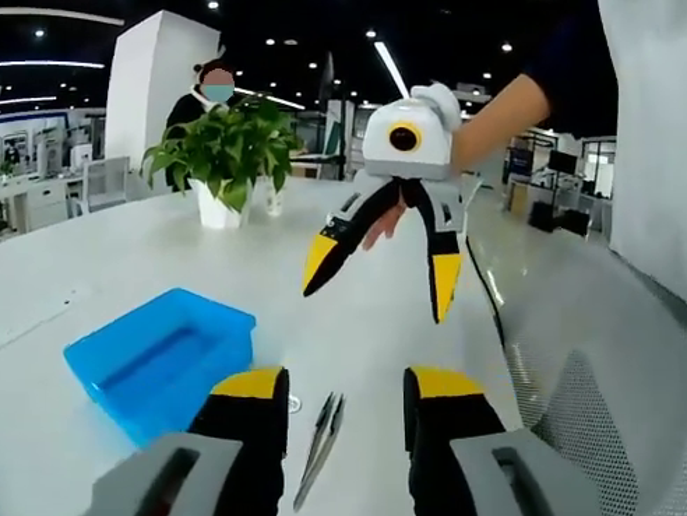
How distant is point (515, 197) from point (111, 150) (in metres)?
6.702

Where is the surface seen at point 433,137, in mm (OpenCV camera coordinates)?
(72, -94, 212)

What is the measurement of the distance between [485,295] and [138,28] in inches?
157.34

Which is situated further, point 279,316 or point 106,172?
point 106,172

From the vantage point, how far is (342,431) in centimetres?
21.2

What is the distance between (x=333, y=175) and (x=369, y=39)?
8.802 feet

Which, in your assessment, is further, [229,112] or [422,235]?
[422,235]

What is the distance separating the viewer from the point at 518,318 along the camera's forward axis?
350 mm

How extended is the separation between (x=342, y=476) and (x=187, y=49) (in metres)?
3.828

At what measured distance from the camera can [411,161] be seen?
0.764 feet

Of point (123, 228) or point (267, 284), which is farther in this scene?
point (123, 228)

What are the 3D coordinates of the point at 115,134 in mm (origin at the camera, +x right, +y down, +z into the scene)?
(-2679, -1369, 2448)

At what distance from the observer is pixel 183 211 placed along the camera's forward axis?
835mm

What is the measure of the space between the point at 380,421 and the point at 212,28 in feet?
13.800

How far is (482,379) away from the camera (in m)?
0.271

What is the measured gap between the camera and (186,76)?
256.7 cm

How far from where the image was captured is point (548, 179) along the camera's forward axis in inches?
179.06

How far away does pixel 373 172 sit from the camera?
0.841ft

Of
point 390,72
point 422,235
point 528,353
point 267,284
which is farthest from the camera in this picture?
point 390,72

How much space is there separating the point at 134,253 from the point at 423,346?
0.554 metres

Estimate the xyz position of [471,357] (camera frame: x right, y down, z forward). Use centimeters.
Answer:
(14.8, 11.8, 30.8)

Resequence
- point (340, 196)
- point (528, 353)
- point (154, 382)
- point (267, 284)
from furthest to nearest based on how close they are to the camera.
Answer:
point (340, 196), point (267, 284), point (528, 353), point (154, 382)

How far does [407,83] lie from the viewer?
15.835 feet
